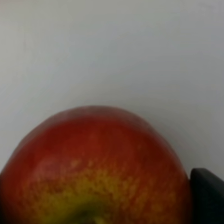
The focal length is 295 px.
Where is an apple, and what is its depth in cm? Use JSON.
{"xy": [92, 171], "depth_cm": 9.7}
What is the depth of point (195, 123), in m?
0.162
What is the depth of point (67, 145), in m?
0.100
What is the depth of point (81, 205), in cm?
9.9
